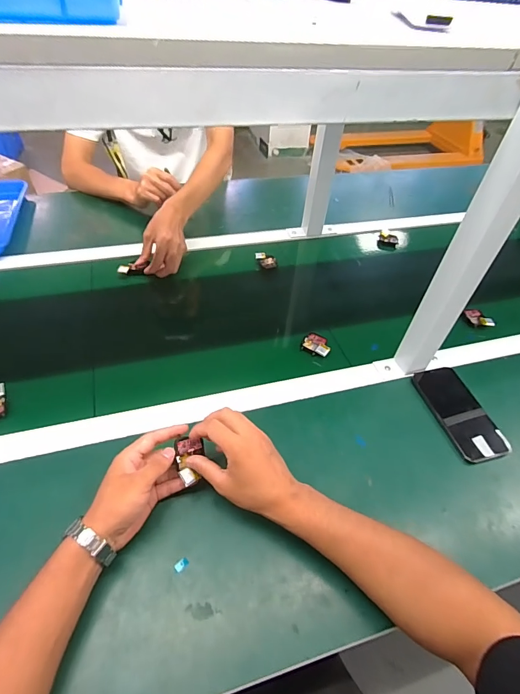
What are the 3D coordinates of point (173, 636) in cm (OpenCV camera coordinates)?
(-8.7, 29.1, 36.5)

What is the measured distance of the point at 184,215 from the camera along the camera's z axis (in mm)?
785

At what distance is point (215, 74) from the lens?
285 millimetres

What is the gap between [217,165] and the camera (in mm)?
836

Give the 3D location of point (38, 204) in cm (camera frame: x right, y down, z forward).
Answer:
(-53.8, -34.5, 92.5)

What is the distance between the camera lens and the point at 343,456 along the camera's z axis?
0.51 meters

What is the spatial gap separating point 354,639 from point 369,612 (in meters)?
0.03

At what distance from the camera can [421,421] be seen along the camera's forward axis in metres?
0.55

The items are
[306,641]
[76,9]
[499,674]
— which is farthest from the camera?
[306,641]

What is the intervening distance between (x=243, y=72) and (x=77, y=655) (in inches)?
20.60

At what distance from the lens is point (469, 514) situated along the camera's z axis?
0.47m

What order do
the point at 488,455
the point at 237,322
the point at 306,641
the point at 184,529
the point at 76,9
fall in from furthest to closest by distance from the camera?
the point at 237,322 > the point at 488,455 > the point at 184,529 > the point at 306,641 > the point at 76,9

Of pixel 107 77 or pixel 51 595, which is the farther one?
pixel 51 595

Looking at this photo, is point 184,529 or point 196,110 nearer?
point 196,110

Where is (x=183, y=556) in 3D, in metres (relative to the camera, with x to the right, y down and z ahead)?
(-0.086, 0.235, 0.412)

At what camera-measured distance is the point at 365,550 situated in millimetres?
368

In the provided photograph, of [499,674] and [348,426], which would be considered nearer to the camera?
[499,674]

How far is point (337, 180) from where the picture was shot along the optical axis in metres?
1.13

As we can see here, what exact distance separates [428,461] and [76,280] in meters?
0.69

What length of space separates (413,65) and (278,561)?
19.55 inches

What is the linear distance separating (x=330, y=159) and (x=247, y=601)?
2.493 ft

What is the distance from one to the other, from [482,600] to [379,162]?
268.5cm

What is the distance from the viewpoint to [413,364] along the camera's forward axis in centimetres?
59.7
